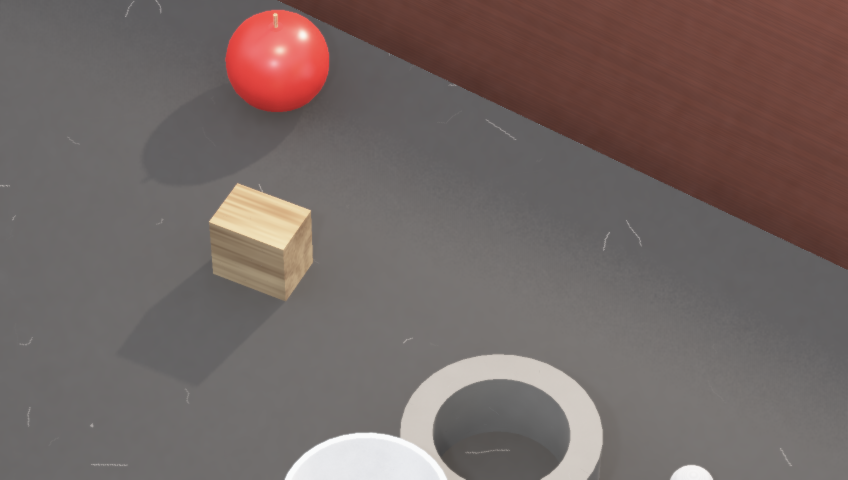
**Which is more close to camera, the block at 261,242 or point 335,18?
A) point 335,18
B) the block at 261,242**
B) the block at 261,242

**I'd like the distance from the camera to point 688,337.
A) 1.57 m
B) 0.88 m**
A) 1.57 m

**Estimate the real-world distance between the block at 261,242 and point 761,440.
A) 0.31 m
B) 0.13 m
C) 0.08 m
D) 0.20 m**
A) 0.31 m

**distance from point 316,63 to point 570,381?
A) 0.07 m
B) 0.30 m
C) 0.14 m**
B) 0.30 m

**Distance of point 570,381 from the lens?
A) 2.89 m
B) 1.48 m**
B) 1.48 m

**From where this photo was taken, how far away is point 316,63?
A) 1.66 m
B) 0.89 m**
A) 1.66 m

